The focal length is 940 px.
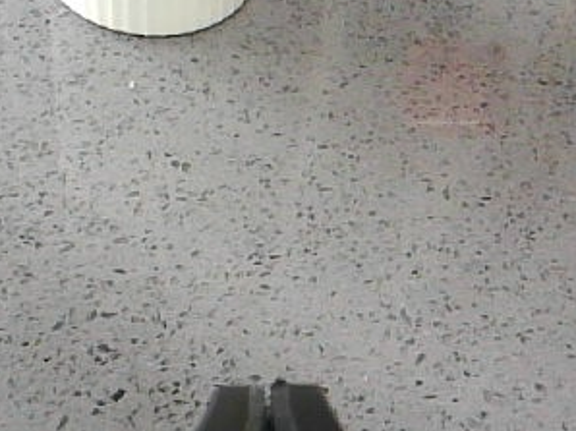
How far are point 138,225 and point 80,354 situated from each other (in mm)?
43

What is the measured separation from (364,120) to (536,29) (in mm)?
83

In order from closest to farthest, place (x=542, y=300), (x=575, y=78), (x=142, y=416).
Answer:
1. (x=142, y=416)
2. (x=542, y=300)
3. (x=575, y=78)

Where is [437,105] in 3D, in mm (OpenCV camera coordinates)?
(47, -35, 300)

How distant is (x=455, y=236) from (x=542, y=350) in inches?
1.57

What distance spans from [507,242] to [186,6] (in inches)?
4.66

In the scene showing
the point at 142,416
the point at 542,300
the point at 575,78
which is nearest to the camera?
the point at 142,416

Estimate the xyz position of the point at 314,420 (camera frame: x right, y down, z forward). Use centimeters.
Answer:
(0.3, 2.2, 10.2)

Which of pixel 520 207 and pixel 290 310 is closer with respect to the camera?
pixel 290 310

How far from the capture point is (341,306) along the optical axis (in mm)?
242

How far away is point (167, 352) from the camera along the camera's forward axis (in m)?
0.227

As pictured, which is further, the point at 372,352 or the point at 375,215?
the point at 375,215

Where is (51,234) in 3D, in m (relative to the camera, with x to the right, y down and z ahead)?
(-0.062, 0.005, 0.248)

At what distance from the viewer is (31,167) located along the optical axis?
263 millimetres

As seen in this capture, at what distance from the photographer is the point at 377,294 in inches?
9.68

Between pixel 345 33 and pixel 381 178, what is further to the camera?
pixel 345 33

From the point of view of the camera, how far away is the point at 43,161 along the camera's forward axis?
26.4 centimetres

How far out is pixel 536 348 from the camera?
0.240 m

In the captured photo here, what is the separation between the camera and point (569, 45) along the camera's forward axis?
0.328 m

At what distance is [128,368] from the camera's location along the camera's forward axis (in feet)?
0.734

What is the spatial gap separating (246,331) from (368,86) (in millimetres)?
104

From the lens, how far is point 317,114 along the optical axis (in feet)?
0.949

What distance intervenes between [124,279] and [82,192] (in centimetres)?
3.3
